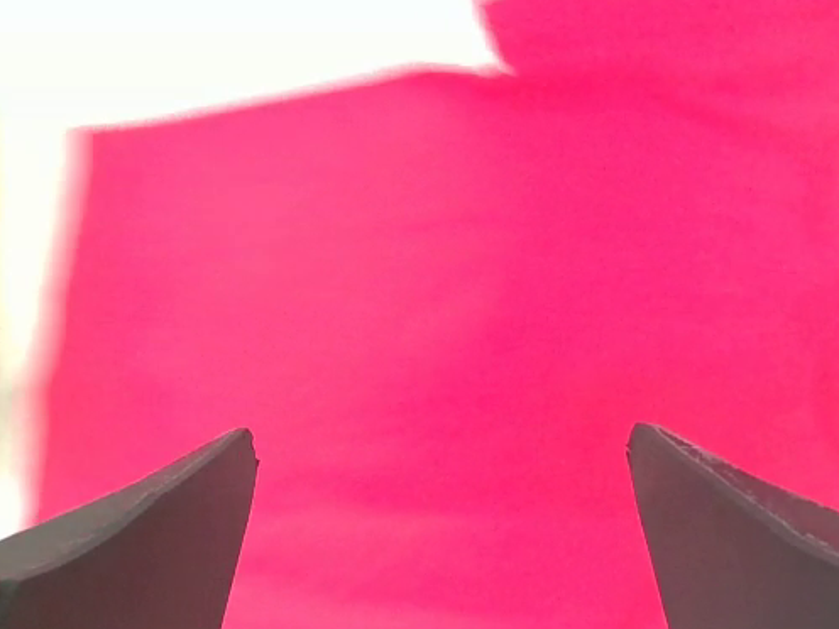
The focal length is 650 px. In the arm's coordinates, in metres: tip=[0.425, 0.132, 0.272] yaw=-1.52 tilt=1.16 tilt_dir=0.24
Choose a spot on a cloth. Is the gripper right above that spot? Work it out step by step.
Cloth: at (699, 222)
Spot straight below the gripper: (630, 497)
Gap right in the picture ≈ 0.055 m
Gap up in the picture ≈ 0.168 m
Picture right, in the arm's axes = (cos(yaw), sin(yaw)) = (cos(-1.52), sin(-1.52)) = (0.051, -0.999)
Picture up, in the arm's axes = (-sin(yaw), cos(yaw)) = (0.999, 0.051)
Move = gap right * picture right + gap up * picture up = 0.055 * (0.051, -0.999) + 0.168 * (0.999, 0.051) = (0.171, -0.046) m
Target = tip + move = (0.425, 0.132) + (0.171, -0.046) = (0.596, 0.086) m
Distance to move = sqrt(0.171^2 + (-0.046)^2) = 0.177 m
Lined up (within 0.02 m)? 0.177 >= 0.02, so no
